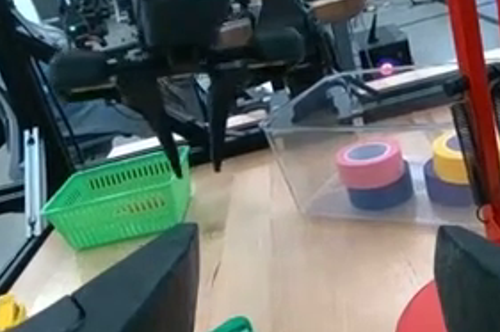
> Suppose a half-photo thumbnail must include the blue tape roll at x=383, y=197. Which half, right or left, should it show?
right
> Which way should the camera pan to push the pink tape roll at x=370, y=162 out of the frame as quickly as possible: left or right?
left
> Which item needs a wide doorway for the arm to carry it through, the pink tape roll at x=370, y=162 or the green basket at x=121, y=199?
the green basket
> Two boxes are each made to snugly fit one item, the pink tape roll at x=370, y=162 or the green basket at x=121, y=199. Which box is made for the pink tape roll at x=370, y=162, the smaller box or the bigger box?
the smaller box
